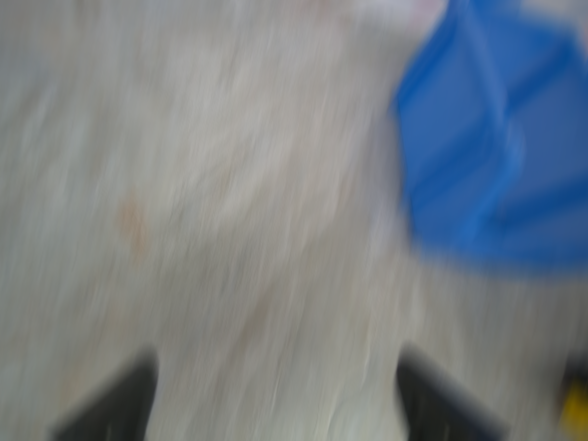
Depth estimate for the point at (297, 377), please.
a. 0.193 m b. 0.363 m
a.
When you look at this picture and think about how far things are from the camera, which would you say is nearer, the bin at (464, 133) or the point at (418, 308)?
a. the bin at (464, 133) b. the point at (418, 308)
a.
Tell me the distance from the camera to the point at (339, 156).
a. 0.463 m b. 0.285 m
b.
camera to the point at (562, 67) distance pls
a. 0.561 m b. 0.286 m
b.
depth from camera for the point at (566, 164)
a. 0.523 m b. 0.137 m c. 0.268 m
c.
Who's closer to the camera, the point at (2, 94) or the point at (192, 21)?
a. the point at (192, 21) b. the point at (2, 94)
b.
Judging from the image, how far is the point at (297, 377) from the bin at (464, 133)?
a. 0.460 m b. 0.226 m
b.
